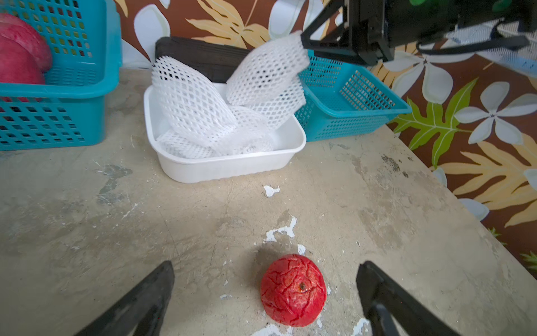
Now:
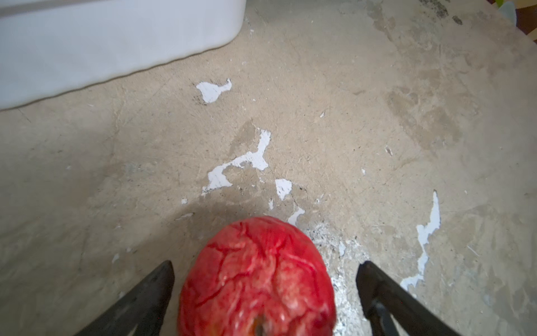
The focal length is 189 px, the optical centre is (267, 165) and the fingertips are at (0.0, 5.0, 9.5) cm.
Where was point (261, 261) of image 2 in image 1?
[302, 265]
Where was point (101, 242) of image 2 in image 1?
[220, 253]
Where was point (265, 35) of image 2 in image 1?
[297, 166]
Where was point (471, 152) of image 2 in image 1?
[408, 256]
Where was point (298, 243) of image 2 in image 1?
[314, 265]
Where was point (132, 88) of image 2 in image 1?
[235, 182]
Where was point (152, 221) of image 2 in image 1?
[240, 249]
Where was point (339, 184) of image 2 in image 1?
[329, 255]
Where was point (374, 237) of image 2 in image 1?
[347, 290]
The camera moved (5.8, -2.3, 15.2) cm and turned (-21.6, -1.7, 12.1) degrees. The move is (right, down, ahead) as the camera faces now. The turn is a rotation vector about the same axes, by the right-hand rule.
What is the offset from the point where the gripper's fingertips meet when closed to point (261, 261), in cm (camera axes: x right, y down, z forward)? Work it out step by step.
Same point in image 1: (302, 265)
Lens distortion: small, but non-square pixels can throw off triangulation
Estimated depth: about 6.9 cm
Right of the camera: about -0.2 cm
Down from the camera: about 3.3 cm
From the fingertips = (right, down, depth) - fingertips = (-0.2, 3.3, 6.9) - (0.0, 5.0, 9.5) = (-0.2, -1.7, -2.6) cm
Would the fingertips close on that exact spot? no
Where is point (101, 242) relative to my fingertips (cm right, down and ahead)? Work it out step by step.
Same point in image 1: (220, 253)
Lens distortion: small
Corrected for the turn = (220, 253) rotated by (21.6, 1.7, -12.1) degrees = (241, 183)
Disparity in x = 241 - 101 = 140 px
Pixels from centre = 241 - 267 = -26 px
Depth = (focal length * move right - pixels from centre * move ahead) / disparity = (189 * 5.8 - (-26) * 15.2) / 140 = (1096.2 - (-395.2)) / 140 = 1491.4 / 140 = 10.7 cm
Right of the camera: about -9.4 cm
Down from the camera: about 4.1 cm
From the fingertips = (right, down, depth) - fingertips = (-9.4, 4.1, 10.7) - (0.0, 5.0, 9.5) = (-9.4, -0.9, 1.2) cm
Would the fingertips close on that exact spot? no
